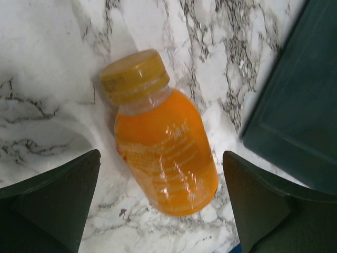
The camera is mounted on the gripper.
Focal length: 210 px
- How far is the orange bottle located at column 166, row 163 from the end of the gripper fingers? Answer in a sentence.
- Measured at the fingertips, my distance to the orange bottle located at column 166, row 163 is 0.8 in.
